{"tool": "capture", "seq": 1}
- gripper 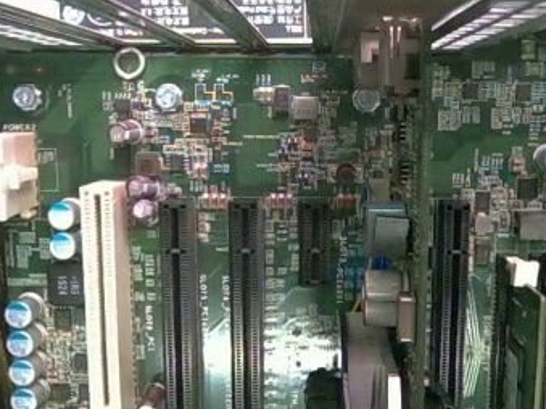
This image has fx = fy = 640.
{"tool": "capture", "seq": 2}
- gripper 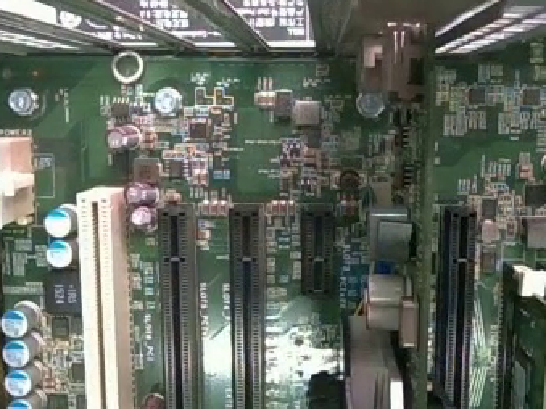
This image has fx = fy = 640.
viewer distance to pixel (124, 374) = 0.191 meters
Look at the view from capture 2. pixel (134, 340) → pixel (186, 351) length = 0.016 meters
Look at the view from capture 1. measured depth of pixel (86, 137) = 0.192 meters
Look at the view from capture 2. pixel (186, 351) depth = 0.194 meters
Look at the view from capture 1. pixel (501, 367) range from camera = 0.188 meters
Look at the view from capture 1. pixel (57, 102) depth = 0.191 meters
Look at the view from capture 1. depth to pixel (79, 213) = 0.193 meters
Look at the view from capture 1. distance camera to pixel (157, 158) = 0.192 meters
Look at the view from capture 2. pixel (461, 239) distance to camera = 0.177 meters
